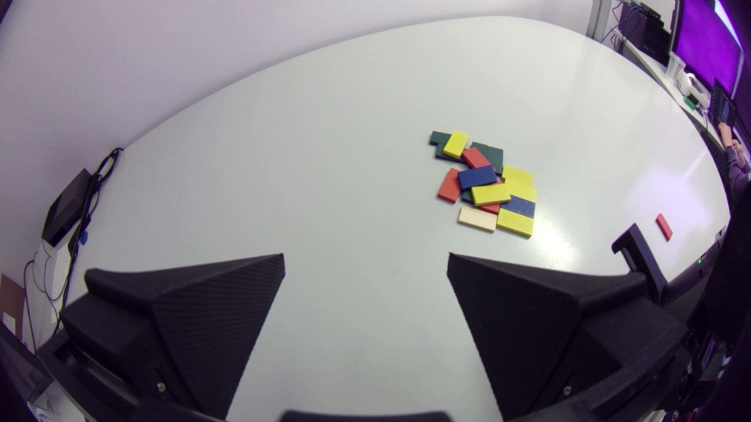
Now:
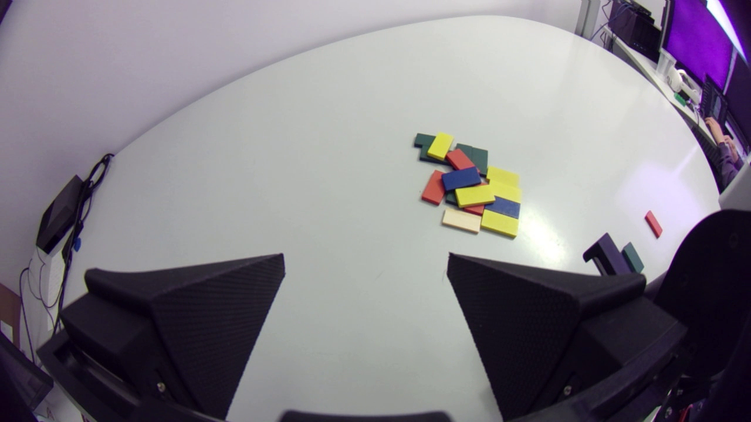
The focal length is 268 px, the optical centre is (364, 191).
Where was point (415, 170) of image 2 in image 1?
[430, 167]
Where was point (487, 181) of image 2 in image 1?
[502, 180]
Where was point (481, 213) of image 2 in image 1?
[497, 212]
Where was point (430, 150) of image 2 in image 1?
[446, 148]
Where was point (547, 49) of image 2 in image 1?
[559, 50]
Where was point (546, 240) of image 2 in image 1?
[560, 240]
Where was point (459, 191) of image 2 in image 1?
[475, 189]
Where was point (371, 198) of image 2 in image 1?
[387, 195]
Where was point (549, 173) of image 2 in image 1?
[563, 174]
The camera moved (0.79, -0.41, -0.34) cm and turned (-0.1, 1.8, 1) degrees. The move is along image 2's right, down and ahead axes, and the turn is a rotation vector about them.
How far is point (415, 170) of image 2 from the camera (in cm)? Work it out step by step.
Same point in image 1: (430, 167)
Lens distortion: small
With the camera's turn undone = (430, 167) rotated by (0.1, -1.8, -1) degrees = (421, 166)
Shift in x = 421 − 415 = 6 px, too small to triangulate
Depth ≈ 31.1 cm
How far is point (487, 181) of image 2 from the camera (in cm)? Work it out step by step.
Same point in image 1: (502, 180)
Lens distortion: too large to triangulate
Depth ≈ 28.8 cm
